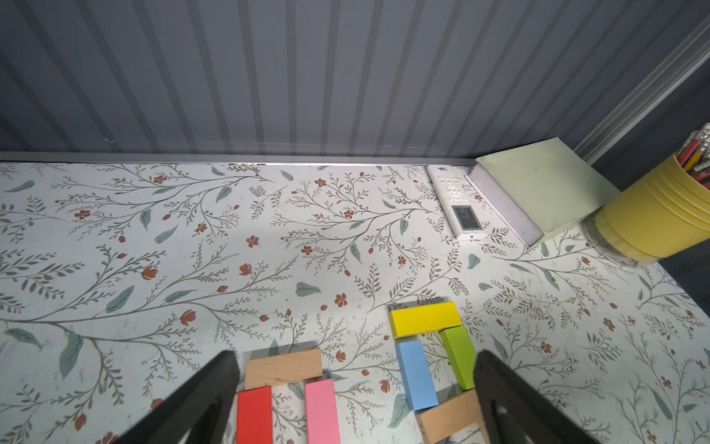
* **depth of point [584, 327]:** 36 centimetres.
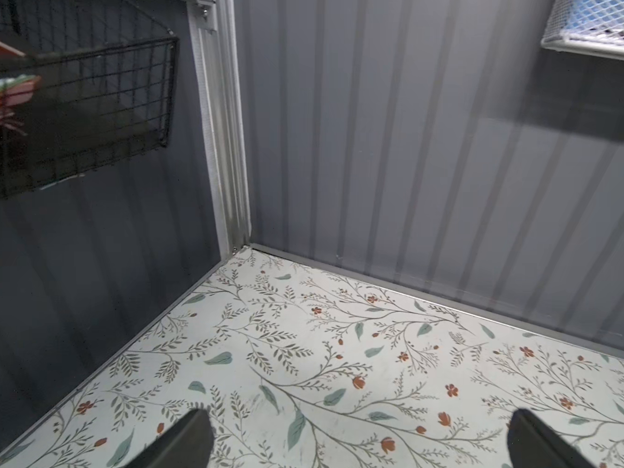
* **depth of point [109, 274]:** 44 centimetres.
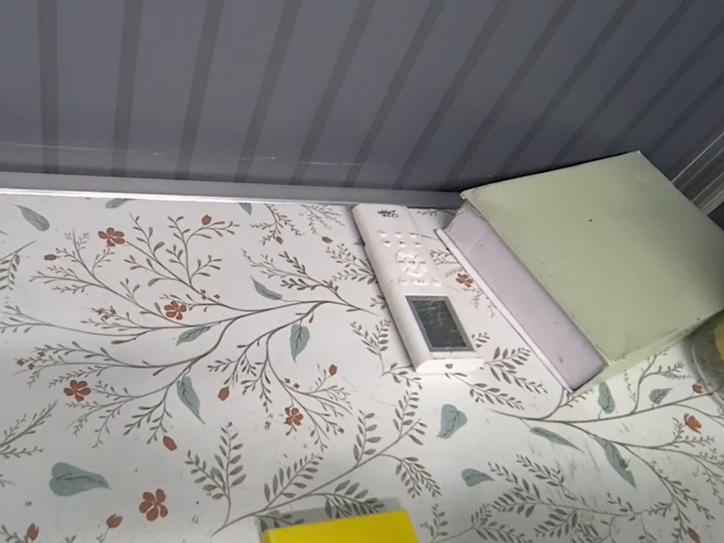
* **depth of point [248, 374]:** 36 centimetres.
